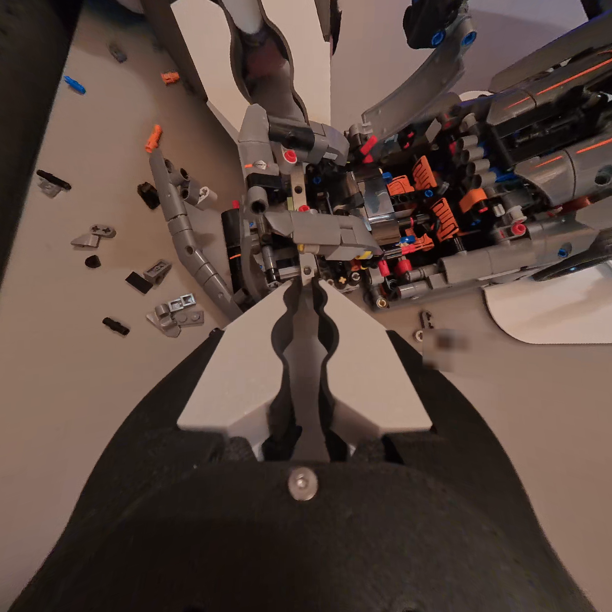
Roughly how far is point <484, 560> from the model @ <430, 198> in the actual scene? I need it in cm.
Answer: 16.8 cm
Please tell me the depth of the model @ <430, 198> as seen from the camera. I need it in cm.
Answer: 16.0 cm
Need depth of point <578, 329> from the camera. I need it in cm.
Answer: 18.1 cm
camera to point <484, 560> distance pls
I need it in cm.
Answer: 4.1 cm
I need to know which is nearer the camera, point <327, 131> or point <54, 355>.
Answer: point <327, 131>
Compare the depth of point <210, 490> and point <536, 40>; which is closer to the camera?
Answer: point <210, 490>
How far does the camera sit from point <436, 467>? I need it in cm.
Answer: 5.6 cm
